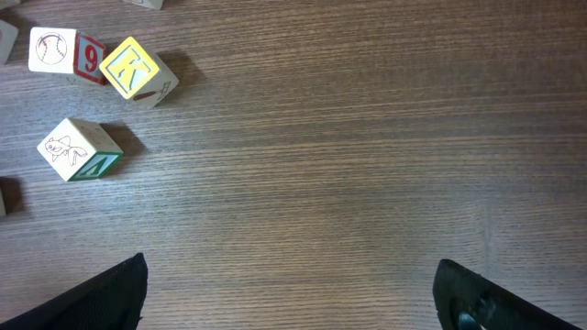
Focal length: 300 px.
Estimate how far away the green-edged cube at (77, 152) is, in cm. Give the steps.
Actual span ≈ 4.1 cm
Opposite edges: (57, 172), (103, 128)
Span in the image = sqrt((103 - 57)^2 + (172 - 128)^2) = 64 px
Depth = focal length * actual span / span in the image = 300 * 4.1 / 64 = 19.2 cm
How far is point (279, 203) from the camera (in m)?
0.21
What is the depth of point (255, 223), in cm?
21.4
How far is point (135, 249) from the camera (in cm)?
21.8
